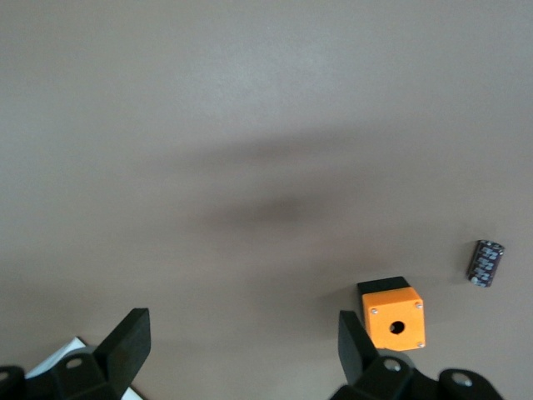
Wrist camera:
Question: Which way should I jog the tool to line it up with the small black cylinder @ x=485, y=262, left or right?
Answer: Easy: right.

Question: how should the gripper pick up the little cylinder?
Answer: gently, pinching across its curved sides

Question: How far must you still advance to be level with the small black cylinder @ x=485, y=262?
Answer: 27.9 cm along the approach axis.

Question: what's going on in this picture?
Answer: a gripper's two black fingers hover over a plain grey surface with a few small objects lying on it near the bottom and right.

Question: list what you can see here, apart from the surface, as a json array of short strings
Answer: ["orange and black box with a round hole", "small dark cylinder with light markings", "white object partly hidden behind the left finger", "two black gripper fingers"]

